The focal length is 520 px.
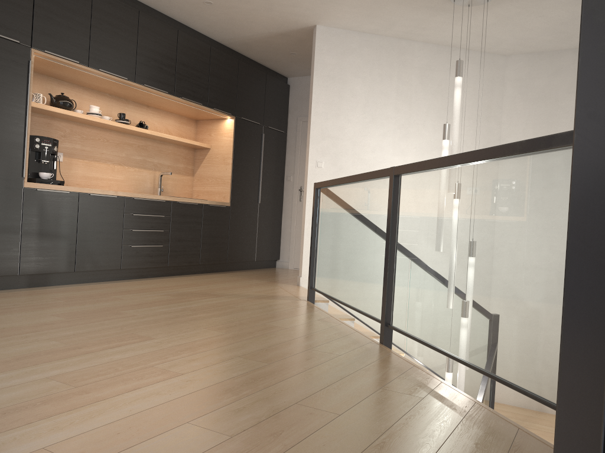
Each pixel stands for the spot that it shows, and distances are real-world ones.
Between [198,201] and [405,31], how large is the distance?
2858 mm

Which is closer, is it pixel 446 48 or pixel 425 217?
pixel 425 217

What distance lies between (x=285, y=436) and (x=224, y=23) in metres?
4.85

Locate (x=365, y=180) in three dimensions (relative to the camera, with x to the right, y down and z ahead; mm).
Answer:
(405, -294, 3369)

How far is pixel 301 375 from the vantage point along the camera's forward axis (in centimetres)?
225

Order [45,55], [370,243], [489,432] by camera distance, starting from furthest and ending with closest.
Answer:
[45,55] > [370,243] > [489,432]

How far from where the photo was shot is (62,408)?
1722 millimetres

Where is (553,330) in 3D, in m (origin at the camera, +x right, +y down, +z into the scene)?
(0.82, 0.34, 1.72)

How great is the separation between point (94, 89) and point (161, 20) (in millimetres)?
967

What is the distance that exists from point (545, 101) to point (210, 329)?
4.63 m

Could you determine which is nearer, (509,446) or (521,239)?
(509,446)

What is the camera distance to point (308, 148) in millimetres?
5436

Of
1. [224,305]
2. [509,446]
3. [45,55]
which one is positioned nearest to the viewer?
[509,446]

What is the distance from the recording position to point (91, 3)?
4546 mm

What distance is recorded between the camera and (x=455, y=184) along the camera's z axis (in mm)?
2342

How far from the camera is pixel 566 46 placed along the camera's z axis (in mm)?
5569

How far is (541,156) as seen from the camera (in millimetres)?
1821

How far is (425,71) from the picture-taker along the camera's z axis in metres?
5.72

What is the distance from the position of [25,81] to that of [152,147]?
202 cm

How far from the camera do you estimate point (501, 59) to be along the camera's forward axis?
235 inches

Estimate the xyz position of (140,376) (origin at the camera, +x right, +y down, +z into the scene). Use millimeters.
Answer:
(-649, 604, 2106)

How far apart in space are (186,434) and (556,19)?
5.00m

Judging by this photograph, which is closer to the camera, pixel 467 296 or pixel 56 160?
pixel 467 296
